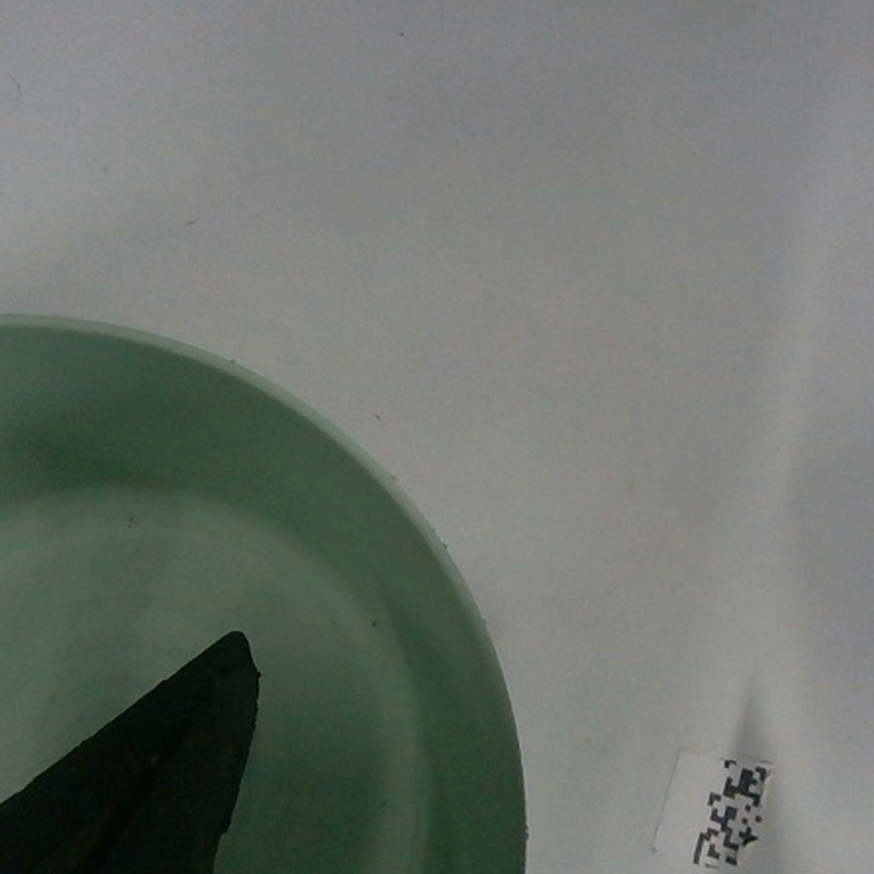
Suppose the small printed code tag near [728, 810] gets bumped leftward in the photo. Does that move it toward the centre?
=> Yes
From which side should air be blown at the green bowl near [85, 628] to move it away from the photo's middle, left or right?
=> Right
